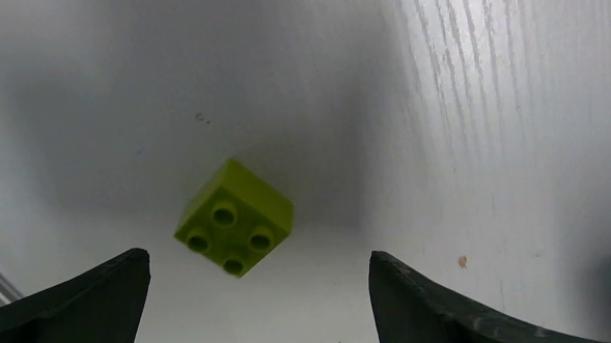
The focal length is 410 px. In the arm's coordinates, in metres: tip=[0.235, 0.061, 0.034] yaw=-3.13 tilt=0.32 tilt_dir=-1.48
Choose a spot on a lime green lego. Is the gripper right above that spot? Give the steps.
Lime green lego: at (239, 219)
Going straight down, the gripper lands at: (256, 255)
Offset right in the image: about -0.006 m
Offset up in the image: about 0.016 m
Image right, in the arm's axes = (cos(yaw), sin(yaw)) = (cos(-3.13), sin(-3.13)) = (-1.000, -0.012)
Image up, in the arm's axes = (-sin(yaw), cos(yaw)) = (0.012, -1.000)
Move = offset right * image right + offset up * image up = -0.006 * (-1.000, -0.012) + 0.016 * (0.012, -1.000) = (0.006, -0.016) m
Target = tip + move = (0.235, 0.061) + (0.006, -0.016) = (0.241, 0.045) m
Distance to move = sqrt(0.006^2 + (-0.016)^2) = 0.017 m
Lined up (within 0.02 m)? 0.017 < 0.02, so yes
